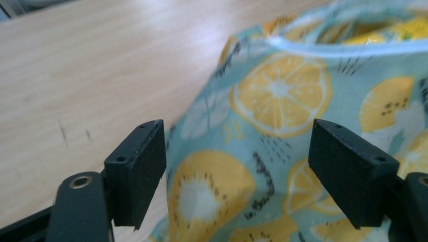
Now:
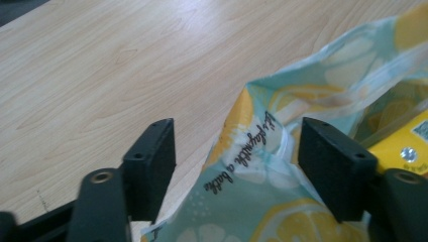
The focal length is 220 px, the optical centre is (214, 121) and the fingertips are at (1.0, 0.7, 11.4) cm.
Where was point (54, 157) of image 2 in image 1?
[78, 97]
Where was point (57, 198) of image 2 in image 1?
[74, 126]
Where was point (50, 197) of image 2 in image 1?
[69, 125]
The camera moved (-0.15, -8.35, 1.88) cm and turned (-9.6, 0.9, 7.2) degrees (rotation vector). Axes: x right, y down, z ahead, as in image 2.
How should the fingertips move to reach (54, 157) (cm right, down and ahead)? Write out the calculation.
Match in image 1: (78, 97)
Lens distortion: small
Without the rotation = (78, 97) rotated by (9.6, -0.9, -7.2) degrees = (65, 77)
Shift in y = 77 − 157 = -80 px
Pixels from centre = 77 − 121 = -44 px
Depth = (focal length × move down − pixels from centre × move ahead) ÷ shift = (220 × (-8.35) − (-44) × 1.88) ÷ (-80) = (-1837 − (-82.72)) ÷ (-80) = -1754.28 ÷ (-80) = 21.9 cm
Right of the camera ≈ -16.1 cm
Down from the camera ≈ 3.7 cm
From the fingertips = (right, down, depth) − fingertips = (-16.1, 3.7, 21.9) − (1.0, 0.7, 11.4) = (-17.1, 3.0, 10.5) cm
If I closed now, would that point be between the fingertips? no
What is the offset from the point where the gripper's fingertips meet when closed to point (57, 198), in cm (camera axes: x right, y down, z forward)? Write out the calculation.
Match in image 1: (74, 126)
Lens distortion: small
Without the rotation = (74, 126) rotated by (9.6, -0.9, -7.2) degrees = (68, 107)
Shift in y = 107 − 198 = -91 px
Pixels from centre = 107 − 121 = -14 px
Depth = (focal length × move down − pixels from centre × move ahead) ÷ shift = (220 × (-8.35) − (-14) × 1.88) ÷ (-91) = (-1837 − (-26.32)) ÷ (-91) = -1810.68 ÷ (-91) = 19.9 cm
Right of the camera ≈ -14.4 cm
Down from the camera ≈ 7.1 cm
From the fingertips = (right, down, depth) − fingertips = (-14.4, 7.1, 19.9) − (1.0, 0.7, 11.4) = (-15.4, 6.4, 8.5) cm
If I closed now, would that point be between the fingertips? no
